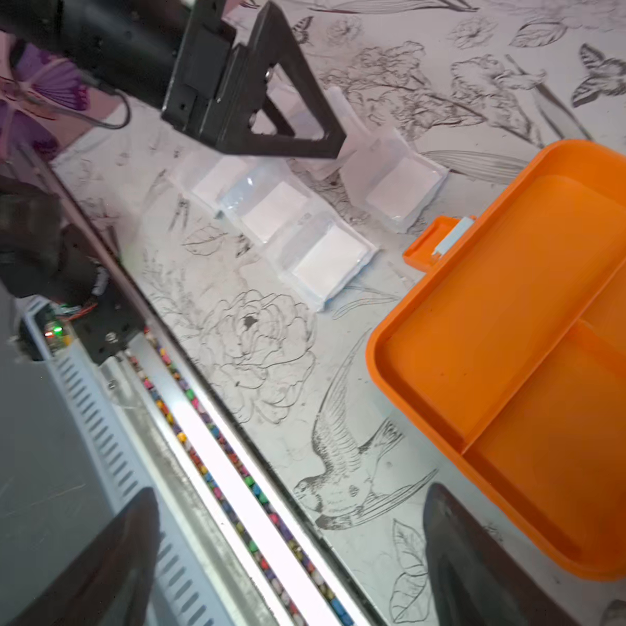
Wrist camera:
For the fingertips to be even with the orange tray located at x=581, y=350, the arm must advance 12 cm.
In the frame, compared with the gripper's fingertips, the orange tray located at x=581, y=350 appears higher.
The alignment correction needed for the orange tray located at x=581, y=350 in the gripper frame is 18 cm to the right and 3 cm down.
